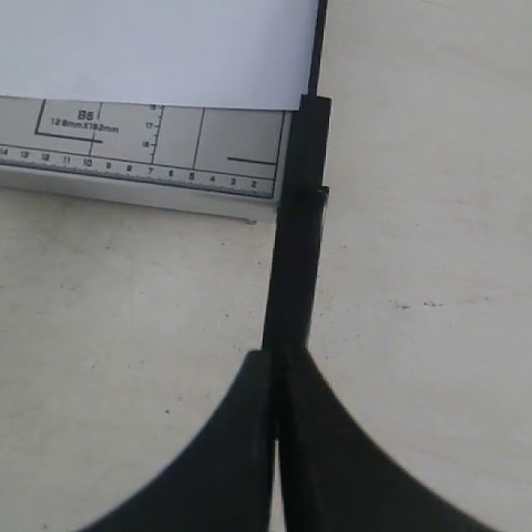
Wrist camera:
After going 30 centimeters forward, am I still short of the paper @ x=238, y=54? (yes/no) Answer: No
Gripper-to-paper alignment offset, please. Answer: Left: 1.8 centimeters and up: 6.3 centimeters
